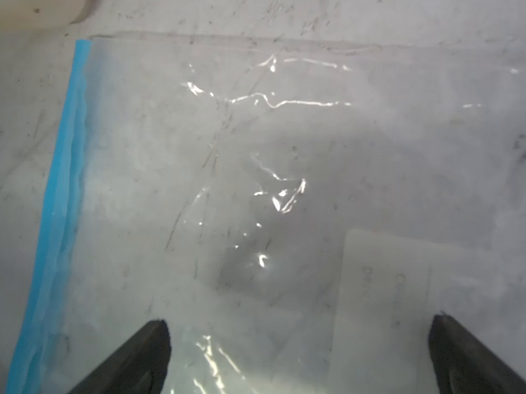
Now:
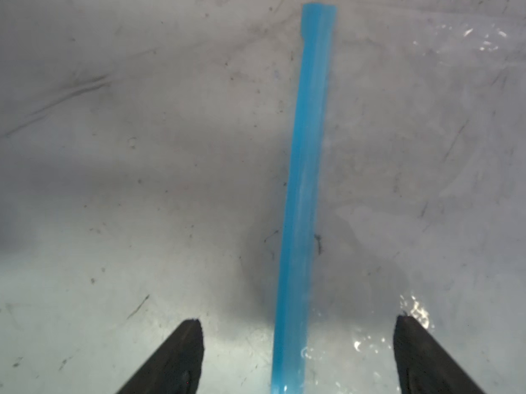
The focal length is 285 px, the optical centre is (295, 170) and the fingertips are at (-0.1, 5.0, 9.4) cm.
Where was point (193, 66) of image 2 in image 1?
out of view
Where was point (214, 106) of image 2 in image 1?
out of view
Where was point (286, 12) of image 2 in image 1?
[39, 136]
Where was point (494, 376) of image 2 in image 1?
out of view
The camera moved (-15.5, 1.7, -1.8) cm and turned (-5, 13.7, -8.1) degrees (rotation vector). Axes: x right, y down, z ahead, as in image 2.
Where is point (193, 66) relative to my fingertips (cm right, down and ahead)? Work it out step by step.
Match in image 1: out of view, so can't triangulate
Depth by eye ≈ 12.6 cm
Right of the camera ≈ -4.5 cm
Down from the camera ≈ -4.3 cm
Offset = (right, down, depth) − fingertips = (-4.5, -4.3, 12.6) − (-0.1, 5.0, 9.4) = (-4.4, -9.3, 3.2) cm
Between the fingers? no
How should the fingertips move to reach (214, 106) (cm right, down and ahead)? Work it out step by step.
Match in image 1: out of view, so can't triangulate
Depth by eye ≈ 12.6 cm
Right of the camera = (x − centre x) × depth ÷ focal length = (214 − 295) × 12.6 ÷ 285 = -3.6 cm
Down from the camera = (y − centre y) × depth ÷ focal length = (106 − 170) × 12.6 ÷ 285 = -2.8 cm
Offset = (right, down, depth) − fingertips = (-3.6, -2.8, 12.6) − (-0.1, 5.0, 9.4) = (-3.5, -7.8, 3.2) cm
Between the fingers? no
